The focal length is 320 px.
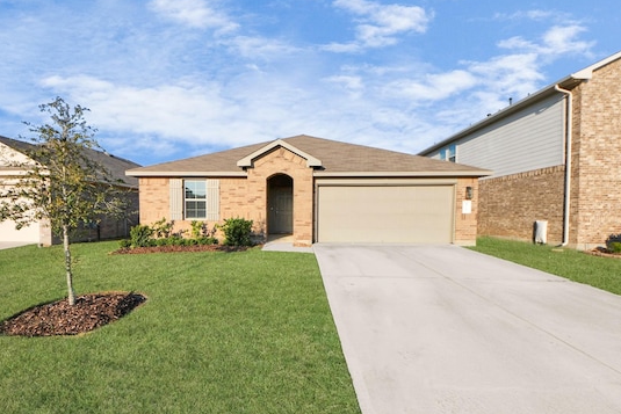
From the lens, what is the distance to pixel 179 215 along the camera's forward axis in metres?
13.0

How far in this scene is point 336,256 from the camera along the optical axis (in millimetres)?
9946

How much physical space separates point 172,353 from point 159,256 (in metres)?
7.33

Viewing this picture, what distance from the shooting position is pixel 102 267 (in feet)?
27.7

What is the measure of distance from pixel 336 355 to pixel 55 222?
449 centimetres

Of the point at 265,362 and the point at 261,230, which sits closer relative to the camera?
the point at 265,362

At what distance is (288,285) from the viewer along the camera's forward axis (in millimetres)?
6569

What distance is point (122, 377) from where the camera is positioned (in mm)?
3114

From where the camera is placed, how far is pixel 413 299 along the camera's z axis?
5922 mm

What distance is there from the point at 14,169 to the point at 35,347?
13.1 m

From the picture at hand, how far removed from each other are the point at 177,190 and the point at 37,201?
28.0ft

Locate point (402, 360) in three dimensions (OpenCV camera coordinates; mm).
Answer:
(1048, 1771, 3711)

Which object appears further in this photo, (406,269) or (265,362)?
(406,269)

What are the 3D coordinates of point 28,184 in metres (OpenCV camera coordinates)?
(-4.09, -0.32, 4.49)

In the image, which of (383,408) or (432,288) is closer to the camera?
(383,408)

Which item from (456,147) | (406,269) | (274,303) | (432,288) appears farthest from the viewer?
(456,147)

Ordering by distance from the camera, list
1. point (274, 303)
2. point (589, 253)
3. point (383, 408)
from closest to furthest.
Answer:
point (383, 408) → point (274, 303) → point (589, 253)

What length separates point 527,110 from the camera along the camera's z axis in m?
15.1

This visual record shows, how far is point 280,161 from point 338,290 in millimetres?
7190

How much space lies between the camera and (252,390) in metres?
2.95

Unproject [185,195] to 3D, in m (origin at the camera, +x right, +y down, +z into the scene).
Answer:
(-5.18, -0.46, 13.05)

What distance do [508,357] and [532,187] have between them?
527 inches

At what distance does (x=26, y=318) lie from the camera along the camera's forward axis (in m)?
4.62
